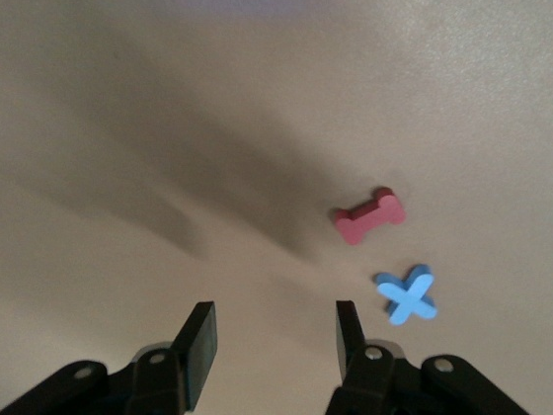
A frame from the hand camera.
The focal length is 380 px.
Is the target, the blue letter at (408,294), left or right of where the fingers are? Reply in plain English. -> The lateral correction needed for the blue letter at (408,294) is to the right.
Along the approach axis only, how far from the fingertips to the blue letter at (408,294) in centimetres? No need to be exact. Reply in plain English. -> Depth-wise, along the approach, the blue letter at (408,294) lies in front of the fingers by 4 cm.
